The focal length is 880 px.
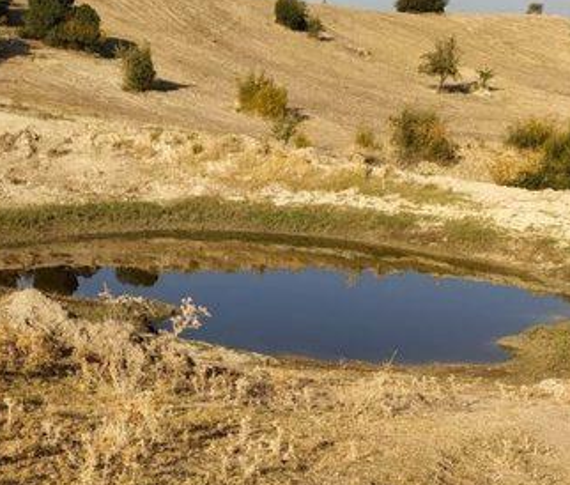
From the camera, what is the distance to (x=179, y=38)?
5806 cm

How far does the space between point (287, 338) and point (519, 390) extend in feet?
18.6

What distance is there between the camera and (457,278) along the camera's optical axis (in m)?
24.3

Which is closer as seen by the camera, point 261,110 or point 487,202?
point 487,202

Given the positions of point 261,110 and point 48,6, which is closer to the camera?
point 261,110

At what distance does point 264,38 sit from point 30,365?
53834 mm

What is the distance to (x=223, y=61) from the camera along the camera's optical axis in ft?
180

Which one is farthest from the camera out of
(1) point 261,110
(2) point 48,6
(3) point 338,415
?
(2) point 48,6

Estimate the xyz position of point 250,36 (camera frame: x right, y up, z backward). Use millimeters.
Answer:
(-2422, 14138, -61669)

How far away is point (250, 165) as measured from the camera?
31.0 meters

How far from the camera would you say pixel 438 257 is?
26.2m

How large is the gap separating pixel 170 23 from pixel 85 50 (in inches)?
457

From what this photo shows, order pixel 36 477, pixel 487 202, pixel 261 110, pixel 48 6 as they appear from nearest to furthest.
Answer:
pixel 36 477 → pixel 487 202 → pixel 261 110 → pixel 48 6

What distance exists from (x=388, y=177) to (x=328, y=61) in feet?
101

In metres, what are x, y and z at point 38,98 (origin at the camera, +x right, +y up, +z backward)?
(-11.25, 6.55, -40.03)

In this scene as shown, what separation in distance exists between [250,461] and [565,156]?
2619cm

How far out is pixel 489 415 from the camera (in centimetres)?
1114

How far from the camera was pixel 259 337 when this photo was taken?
1820 centimetres

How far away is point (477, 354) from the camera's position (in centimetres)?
1769

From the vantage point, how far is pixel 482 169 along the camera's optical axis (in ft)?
118

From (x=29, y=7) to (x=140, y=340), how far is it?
44.1m

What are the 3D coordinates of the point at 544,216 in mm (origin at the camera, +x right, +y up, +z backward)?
(7800, 746, -27161)

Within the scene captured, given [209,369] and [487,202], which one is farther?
[487,202]
